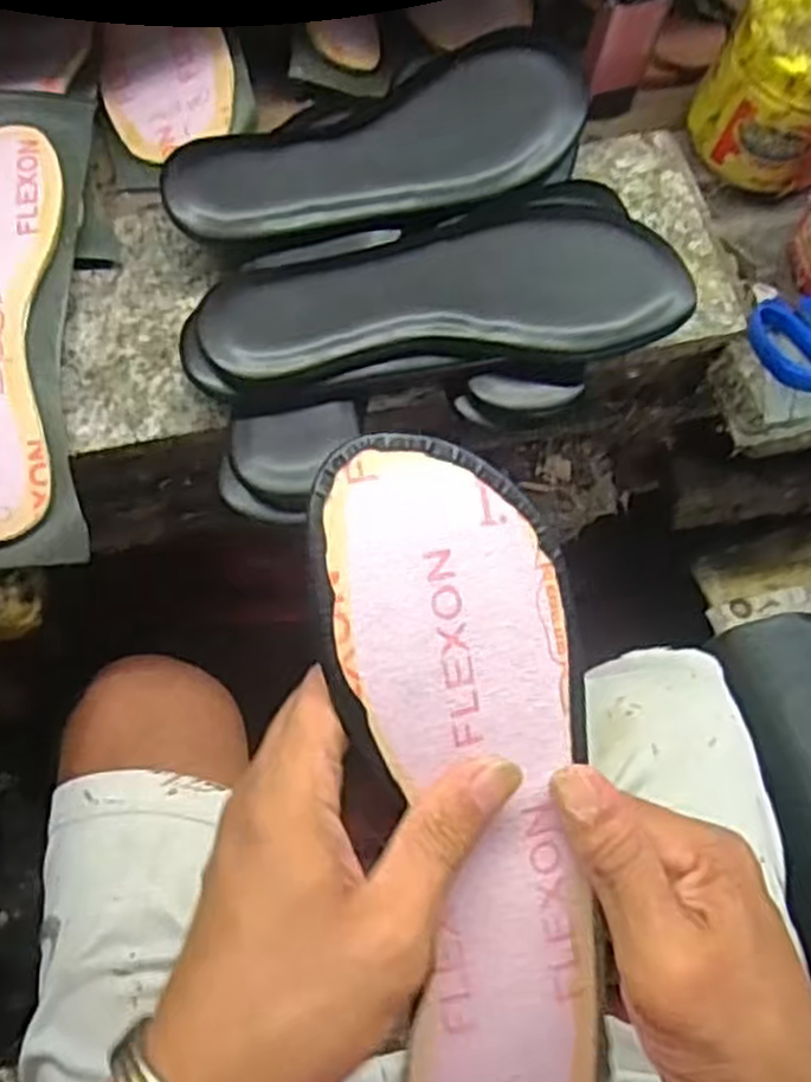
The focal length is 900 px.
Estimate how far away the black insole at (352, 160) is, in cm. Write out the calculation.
Endpoints: (174, 225), (584, 79)
Physical span ~ 24.6 cm
Span in the image = sqrt((584 - 174)**2 + (225 - 79)**2) = 435 px
Distance from the camera = focal length * physical span / span in the image = 900 * 24.6 / 435 = 50.9 cm
